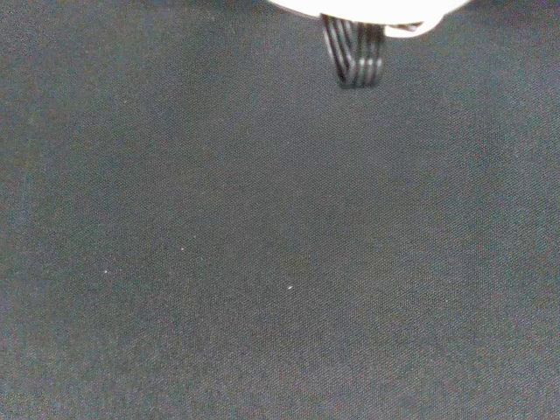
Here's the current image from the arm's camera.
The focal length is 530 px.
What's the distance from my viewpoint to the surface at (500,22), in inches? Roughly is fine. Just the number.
9
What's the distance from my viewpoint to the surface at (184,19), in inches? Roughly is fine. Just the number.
9
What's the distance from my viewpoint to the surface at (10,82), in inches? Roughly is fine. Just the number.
8
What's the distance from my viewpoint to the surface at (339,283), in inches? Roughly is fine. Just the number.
8
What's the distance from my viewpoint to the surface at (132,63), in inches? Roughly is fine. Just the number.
8
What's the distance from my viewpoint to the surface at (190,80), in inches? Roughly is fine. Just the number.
8
